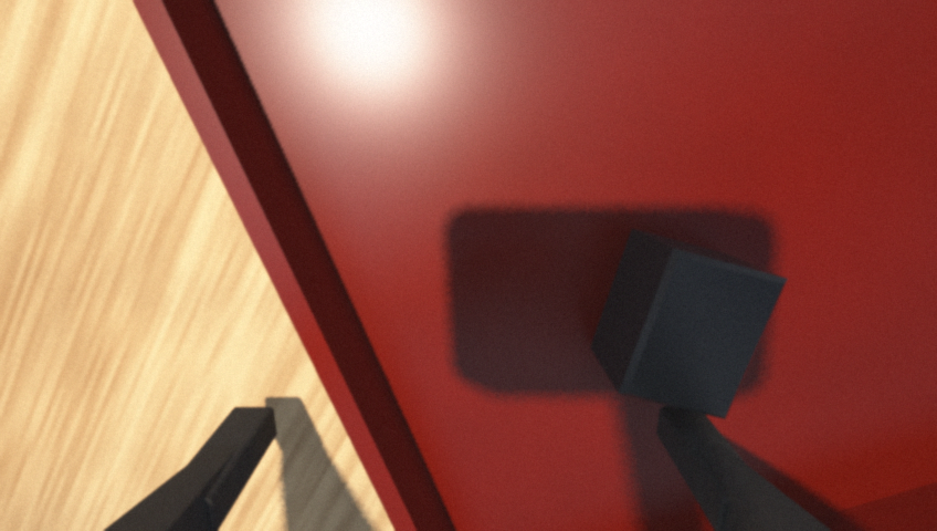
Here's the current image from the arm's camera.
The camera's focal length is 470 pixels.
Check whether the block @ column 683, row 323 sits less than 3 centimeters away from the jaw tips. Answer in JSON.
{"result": false}
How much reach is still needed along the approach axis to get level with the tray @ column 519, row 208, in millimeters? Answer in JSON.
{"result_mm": 11}
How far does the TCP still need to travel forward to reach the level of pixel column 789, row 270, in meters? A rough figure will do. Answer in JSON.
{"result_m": 0.01}
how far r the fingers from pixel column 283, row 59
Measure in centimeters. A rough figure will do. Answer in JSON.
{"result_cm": 9}
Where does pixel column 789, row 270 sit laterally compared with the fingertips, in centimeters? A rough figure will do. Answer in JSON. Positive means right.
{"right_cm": 8}
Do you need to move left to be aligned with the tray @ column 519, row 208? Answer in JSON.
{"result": false}
